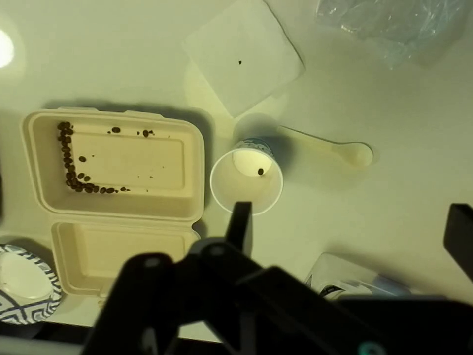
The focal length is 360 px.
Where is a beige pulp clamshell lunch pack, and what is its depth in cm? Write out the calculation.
Pixel: (125, 215)
Endpoints: (43, 207), (203, 207)
Apparent size = 203 - 43 = 160 px
Real size: about 23.0 cm
Distance from the camera = focal length * real size / apparent size = 360 * 23.0 / 160 = 51.8 cm
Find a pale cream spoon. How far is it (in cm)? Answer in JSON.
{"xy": [332, 144], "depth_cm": 53.0}
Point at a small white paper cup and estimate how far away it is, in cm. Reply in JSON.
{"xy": [233, 184], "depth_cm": 49.0}
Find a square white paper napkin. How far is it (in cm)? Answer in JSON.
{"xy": [248, 61], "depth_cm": 49.0}
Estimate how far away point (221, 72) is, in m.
0.495
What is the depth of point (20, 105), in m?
0.515
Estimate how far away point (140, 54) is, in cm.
48.9
